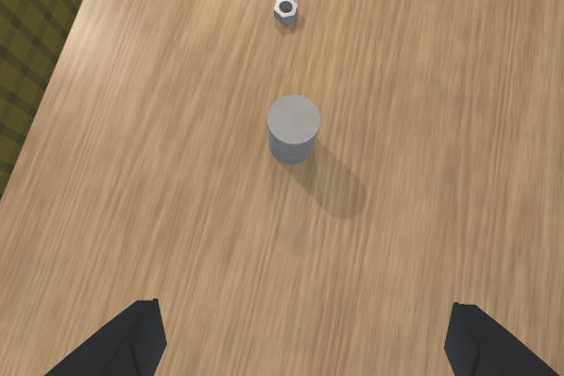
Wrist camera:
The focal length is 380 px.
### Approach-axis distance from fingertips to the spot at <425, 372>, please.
9.3 centimetres more.

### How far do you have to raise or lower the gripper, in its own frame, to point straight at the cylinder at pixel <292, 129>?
Just 1.4 centimetres up.

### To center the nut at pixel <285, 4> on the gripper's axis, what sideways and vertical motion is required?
I'd say 1.8 centimetres to the left and 8.1 centimetres up.

